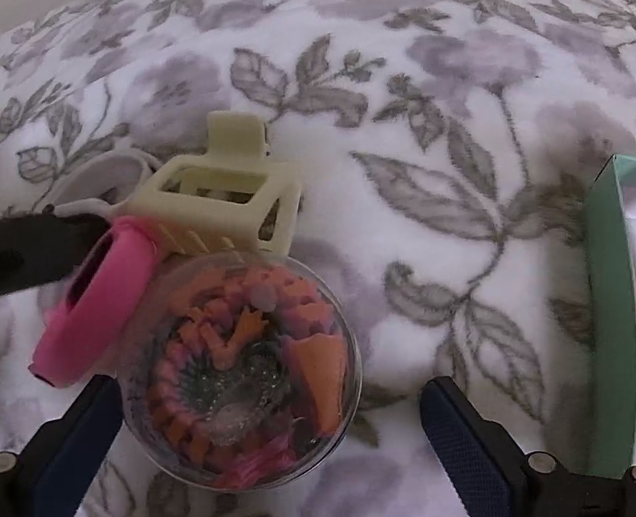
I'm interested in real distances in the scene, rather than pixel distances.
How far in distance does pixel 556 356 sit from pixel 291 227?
0.327 feet

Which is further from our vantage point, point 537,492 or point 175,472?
point 175,472

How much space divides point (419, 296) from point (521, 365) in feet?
0.135

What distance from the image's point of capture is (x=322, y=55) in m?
0.182

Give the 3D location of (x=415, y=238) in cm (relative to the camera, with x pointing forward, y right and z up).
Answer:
(13.7, 3.4, 0.7)

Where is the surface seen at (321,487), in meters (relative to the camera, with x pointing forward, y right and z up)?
(0.108, 0.003, -0.068)

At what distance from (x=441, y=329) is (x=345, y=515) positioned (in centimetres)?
6.5

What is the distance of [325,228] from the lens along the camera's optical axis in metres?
0.143

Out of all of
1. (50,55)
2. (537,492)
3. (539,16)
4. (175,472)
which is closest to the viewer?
(537,492)

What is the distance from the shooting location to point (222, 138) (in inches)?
5.39

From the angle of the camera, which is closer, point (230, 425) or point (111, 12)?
point (230, 425)

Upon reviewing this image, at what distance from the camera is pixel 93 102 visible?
0.200m

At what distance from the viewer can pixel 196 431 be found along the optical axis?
9.7 centimetres

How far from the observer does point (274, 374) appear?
0.101m

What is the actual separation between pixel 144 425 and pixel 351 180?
110mm

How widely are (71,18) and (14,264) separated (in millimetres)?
344

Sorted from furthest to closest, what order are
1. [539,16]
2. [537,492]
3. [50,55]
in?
[50,55]
[539,16]
[537,492]

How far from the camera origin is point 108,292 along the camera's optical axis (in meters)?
0.107

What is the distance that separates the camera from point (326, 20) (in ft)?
0.640

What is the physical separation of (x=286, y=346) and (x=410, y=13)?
19.0 cm

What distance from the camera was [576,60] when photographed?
163 millimetres

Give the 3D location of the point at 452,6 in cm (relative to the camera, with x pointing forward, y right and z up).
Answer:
(19.0, 8.1, 14.2)

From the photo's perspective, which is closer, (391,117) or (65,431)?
(65,431)
